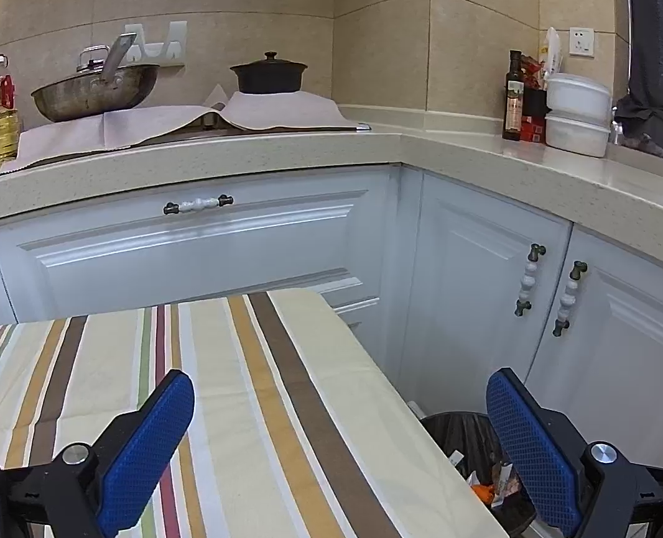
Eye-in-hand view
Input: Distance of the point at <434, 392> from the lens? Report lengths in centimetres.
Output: roughly 84 centimeters
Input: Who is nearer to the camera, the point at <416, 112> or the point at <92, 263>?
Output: the point at <92, 263>
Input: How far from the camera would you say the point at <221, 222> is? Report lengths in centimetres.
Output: roughly 66 centimeters
